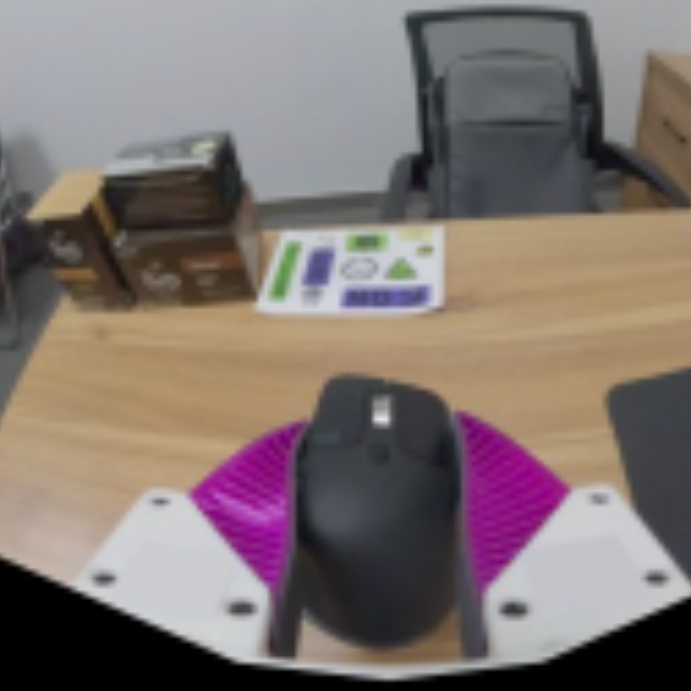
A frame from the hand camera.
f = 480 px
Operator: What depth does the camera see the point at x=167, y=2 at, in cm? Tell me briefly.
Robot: The point at x=167, y=2 is at a depth of 122.9 centimeters.
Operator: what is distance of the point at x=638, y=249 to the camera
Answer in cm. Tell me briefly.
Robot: The point at x=638, y=249 sits 48.4 centimeters from the camera.
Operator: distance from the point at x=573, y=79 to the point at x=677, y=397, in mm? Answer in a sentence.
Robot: The actual distance between the point at x=573, y=79 and the point at x=677, y=397 is close to 799 millimeters.
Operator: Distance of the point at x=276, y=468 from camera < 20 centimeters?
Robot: yes
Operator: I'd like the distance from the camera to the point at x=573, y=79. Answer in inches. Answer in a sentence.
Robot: From where the picture was taken, the point at x=573, y=79 is about 32.6 inches away.
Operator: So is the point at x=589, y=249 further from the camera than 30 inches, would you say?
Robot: no
